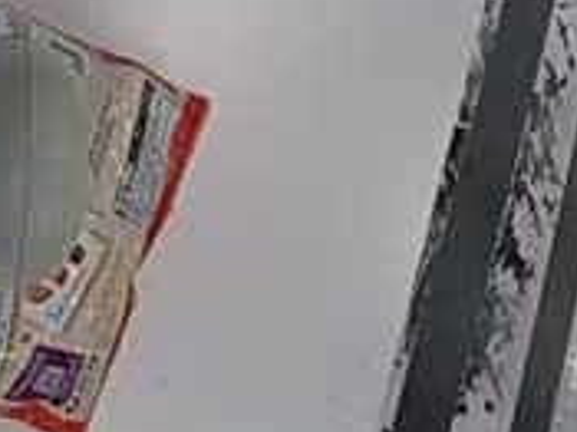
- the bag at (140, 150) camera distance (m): 0.29
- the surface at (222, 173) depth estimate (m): 0.40
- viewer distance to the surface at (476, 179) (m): 2.29
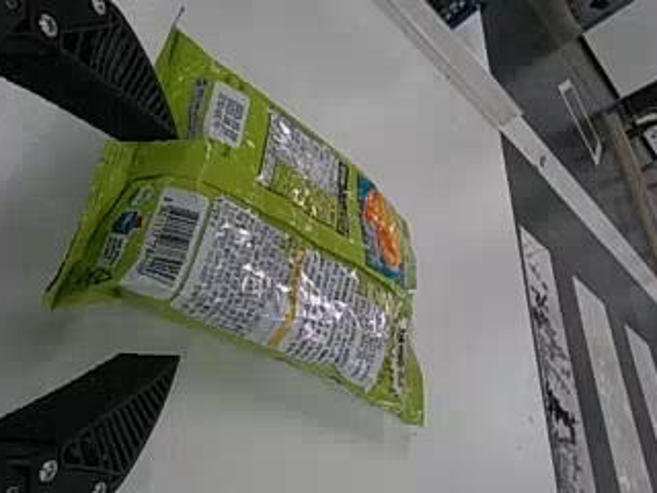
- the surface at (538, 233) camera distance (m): 2.94
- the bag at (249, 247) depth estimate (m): 0.21
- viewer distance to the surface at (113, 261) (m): 0.18
